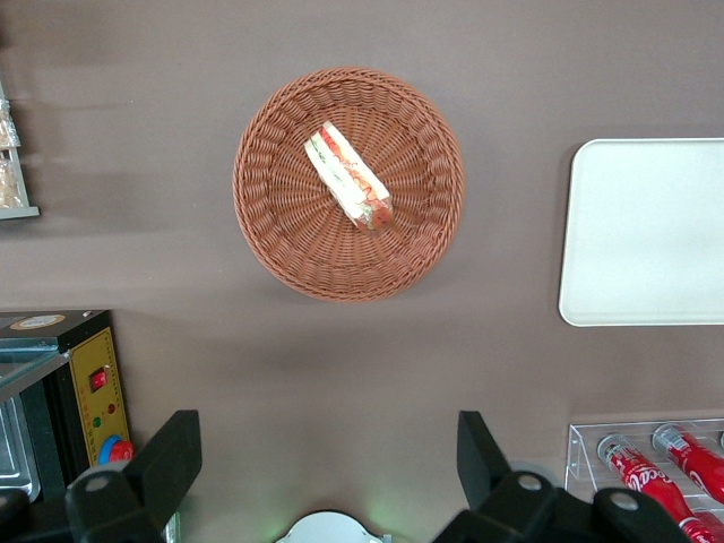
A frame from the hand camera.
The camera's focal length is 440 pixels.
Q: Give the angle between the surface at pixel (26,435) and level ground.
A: 3 deg
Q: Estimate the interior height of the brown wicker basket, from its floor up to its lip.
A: 4 centimetres
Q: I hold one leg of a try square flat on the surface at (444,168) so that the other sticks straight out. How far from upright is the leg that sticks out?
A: 61 deg
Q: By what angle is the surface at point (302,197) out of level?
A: 1 deg
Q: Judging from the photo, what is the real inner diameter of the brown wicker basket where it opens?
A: 27 centimetres
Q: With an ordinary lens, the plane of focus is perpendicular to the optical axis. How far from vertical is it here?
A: 78 deg
